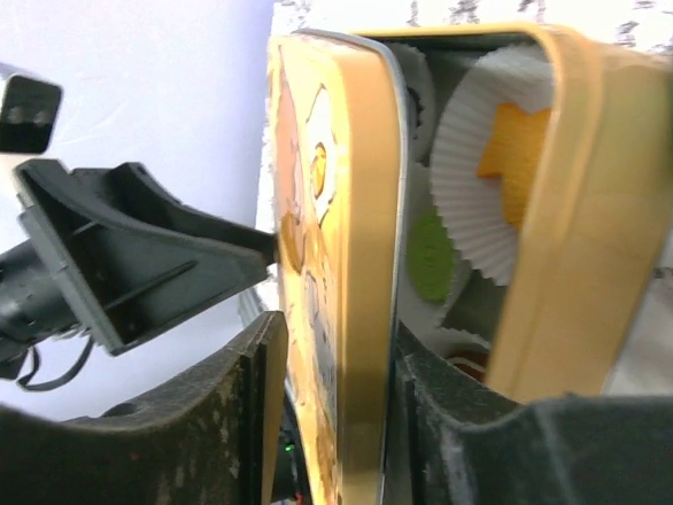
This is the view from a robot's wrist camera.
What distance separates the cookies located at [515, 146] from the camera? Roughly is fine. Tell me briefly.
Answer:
Approximately 159 mm.
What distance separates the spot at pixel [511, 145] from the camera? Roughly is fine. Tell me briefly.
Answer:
Approximately 160 mm.
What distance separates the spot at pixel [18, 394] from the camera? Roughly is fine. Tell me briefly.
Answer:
Approximately 625 mm.
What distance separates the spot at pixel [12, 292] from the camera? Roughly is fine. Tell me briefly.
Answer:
Approximately 246 mm.
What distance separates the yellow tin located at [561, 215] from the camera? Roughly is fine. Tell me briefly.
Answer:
Approximately 101 mm.
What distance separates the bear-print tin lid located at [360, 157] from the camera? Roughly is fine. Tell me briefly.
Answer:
Approximately 88 mm.
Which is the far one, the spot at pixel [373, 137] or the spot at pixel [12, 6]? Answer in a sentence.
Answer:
The spot at pixel [12, 6] lies farther out.
